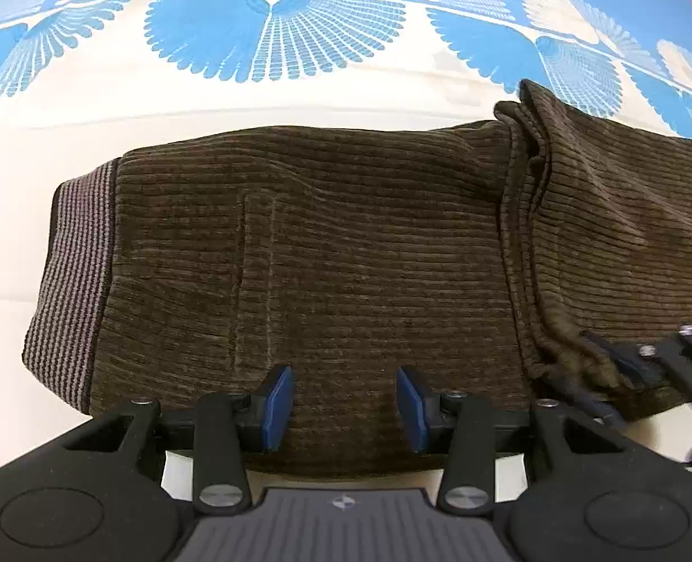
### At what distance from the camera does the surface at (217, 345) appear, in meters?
0.202

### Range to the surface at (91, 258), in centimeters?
18.5

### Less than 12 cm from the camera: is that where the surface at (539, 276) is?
no

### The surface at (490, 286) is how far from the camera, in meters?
0.257

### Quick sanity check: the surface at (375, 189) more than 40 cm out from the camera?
no

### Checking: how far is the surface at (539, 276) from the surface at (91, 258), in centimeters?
26.9

